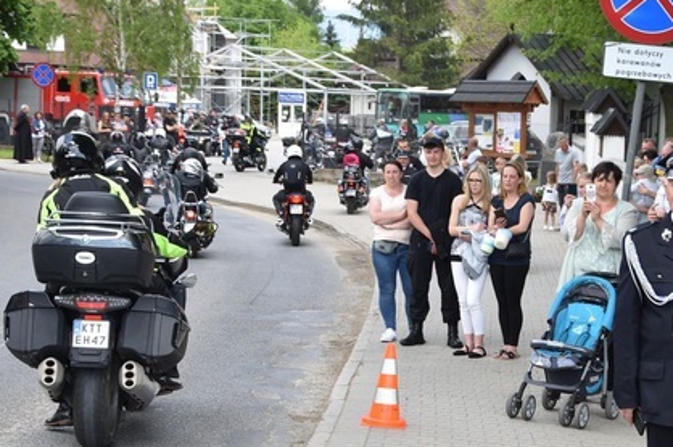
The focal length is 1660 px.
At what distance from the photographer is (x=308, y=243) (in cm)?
2670

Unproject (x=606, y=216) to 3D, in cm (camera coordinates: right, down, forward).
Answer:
(190, -5, 1160)

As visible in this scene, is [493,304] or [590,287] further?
[493,304]

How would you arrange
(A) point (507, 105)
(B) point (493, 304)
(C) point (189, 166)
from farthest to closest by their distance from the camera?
(A) point (507, 105) → (C) point (189, 166) → (B) point (493, 304)

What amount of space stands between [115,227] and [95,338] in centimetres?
69

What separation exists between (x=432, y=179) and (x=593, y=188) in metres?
2.41

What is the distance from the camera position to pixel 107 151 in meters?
25.0

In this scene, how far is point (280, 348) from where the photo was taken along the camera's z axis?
47.8ft

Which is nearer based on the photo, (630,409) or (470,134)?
(630,409)

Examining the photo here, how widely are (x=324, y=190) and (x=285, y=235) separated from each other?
1319cm

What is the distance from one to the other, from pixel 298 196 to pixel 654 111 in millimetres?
16453

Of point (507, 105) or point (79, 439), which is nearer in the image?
point (79, 439)

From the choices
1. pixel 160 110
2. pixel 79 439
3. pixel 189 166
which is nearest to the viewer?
pixel 79 439

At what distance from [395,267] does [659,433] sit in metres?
8.02

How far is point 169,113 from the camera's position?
219ft

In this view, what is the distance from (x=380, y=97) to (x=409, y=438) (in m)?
70.1

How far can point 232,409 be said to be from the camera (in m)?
11.4

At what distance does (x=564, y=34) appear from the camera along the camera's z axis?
113 feet

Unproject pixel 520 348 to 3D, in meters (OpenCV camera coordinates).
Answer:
(1.61, 1.09, 14.42)

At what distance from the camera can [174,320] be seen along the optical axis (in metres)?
9.61

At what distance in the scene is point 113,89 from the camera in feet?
232

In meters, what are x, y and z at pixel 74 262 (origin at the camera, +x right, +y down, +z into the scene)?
(-1.48, 0.22, 9.46)

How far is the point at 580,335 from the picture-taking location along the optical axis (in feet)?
35.6
